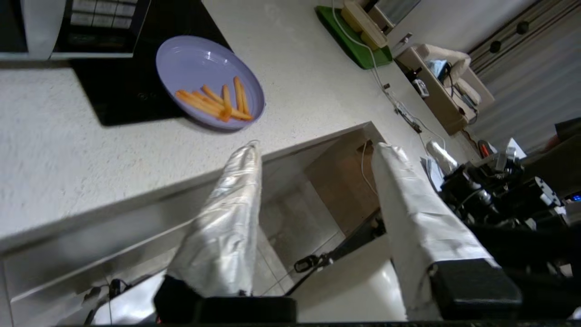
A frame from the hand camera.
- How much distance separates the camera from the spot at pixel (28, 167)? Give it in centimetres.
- 29.4 centimetres or so.
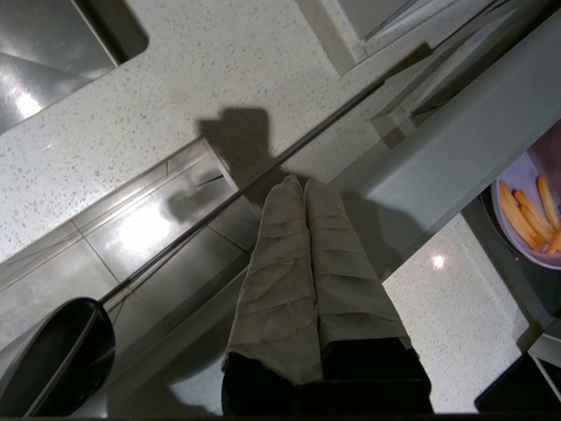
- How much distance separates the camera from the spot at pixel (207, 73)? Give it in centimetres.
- 37.4 centimetres or so.
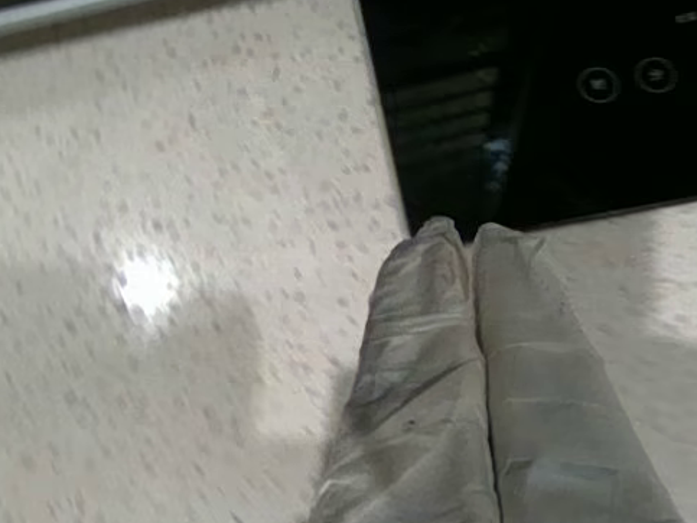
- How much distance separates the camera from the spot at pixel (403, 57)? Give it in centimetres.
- 30.4 centimetres or so.
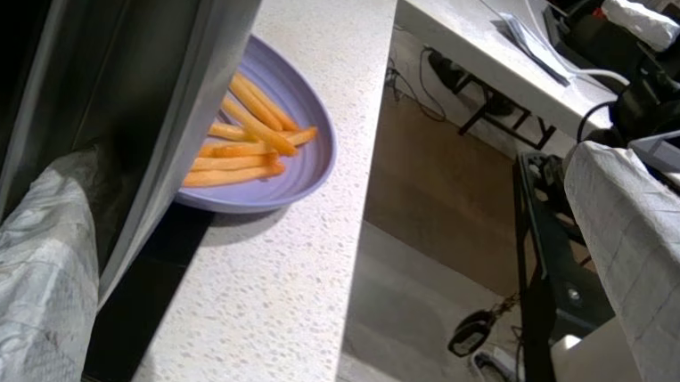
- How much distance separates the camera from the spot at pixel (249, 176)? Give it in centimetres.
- 36.1 centimetres or so.
